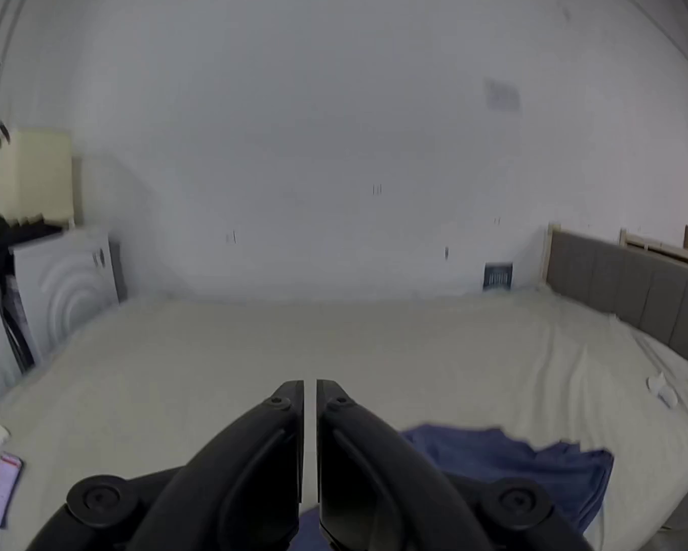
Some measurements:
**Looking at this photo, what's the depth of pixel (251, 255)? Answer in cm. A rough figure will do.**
123 cm

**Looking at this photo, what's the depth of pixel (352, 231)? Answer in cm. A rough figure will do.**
124 cm

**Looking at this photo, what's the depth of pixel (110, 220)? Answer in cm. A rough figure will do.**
112 cm

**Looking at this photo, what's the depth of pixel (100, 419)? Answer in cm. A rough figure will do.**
40 cm

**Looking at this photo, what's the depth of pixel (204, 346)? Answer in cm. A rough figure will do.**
75 cm

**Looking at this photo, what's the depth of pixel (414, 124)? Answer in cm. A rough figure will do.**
113 cm

